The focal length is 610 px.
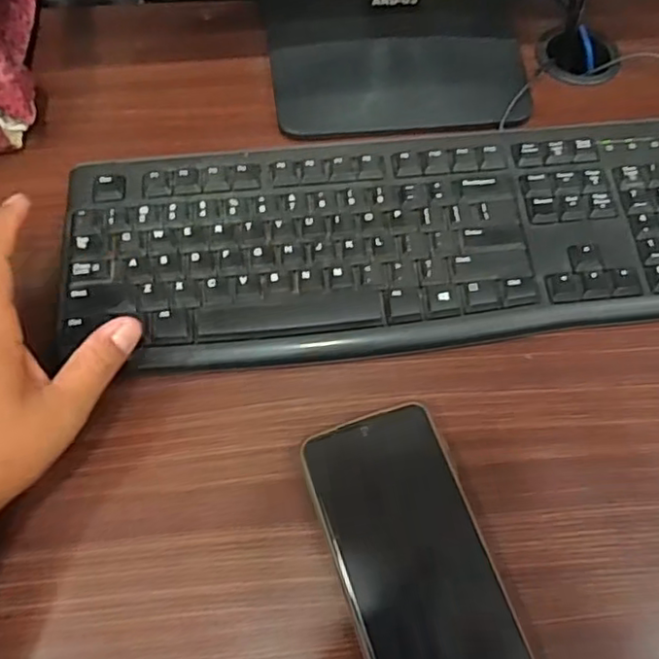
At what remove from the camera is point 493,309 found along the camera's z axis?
1.201 feet

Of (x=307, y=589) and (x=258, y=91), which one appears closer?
(x=307, y=589)

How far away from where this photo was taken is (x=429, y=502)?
326 mm

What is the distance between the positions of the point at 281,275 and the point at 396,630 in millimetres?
208

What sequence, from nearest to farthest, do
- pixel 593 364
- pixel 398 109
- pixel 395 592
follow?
1. pixel 395 592
2. pixel 593 364
3. pixel 398 109

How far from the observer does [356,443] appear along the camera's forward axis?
13.45 inches

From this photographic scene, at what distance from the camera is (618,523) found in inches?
12.86

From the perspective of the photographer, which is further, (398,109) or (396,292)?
(398,109)

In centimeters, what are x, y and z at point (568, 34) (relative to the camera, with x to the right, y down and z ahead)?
(19.3, -23.8, 48.8)

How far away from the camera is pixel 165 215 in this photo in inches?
15.68

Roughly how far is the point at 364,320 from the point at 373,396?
46 millimetres

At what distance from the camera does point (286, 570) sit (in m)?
0.32

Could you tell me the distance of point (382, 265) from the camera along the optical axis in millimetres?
378

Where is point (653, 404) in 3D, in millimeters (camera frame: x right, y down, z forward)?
(193, 45, 353)

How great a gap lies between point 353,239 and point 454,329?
0.09m

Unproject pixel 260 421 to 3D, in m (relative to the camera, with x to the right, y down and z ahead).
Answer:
(-0.039, 0.054, 0.357)

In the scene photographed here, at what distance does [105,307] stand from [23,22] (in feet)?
0.87

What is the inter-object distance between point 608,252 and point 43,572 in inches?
14.80

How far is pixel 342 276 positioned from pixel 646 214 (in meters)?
0.20

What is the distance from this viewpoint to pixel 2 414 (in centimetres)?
29.5

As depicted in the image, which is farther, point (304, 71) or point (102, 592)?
point (304, 71)

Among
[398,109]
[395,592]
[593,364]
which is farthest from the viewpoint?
[398,109]

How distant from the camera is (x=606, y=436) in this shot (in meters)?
0.34
